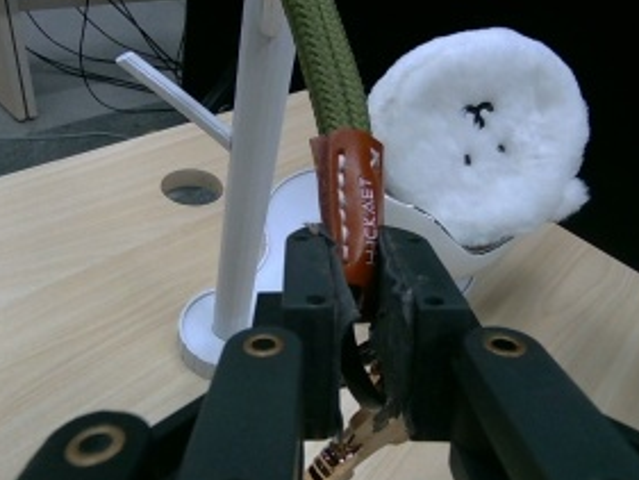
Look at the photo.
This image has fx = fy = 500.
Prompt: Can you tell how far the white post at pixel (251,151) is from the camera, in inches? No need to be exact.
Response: 8 in

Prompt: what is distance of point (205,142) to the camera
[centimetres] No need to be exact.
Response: 44 cm

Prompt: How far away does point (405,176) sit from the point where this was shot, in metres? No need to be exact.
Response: 0.28 m

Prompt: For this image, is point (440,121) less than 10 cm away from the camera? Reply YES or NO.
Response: NO

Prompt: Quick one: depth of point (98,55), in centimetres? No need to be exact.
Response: 179 cm

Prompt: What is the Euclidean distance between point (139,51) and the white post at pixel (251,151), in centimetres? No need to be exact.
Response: 189 cm

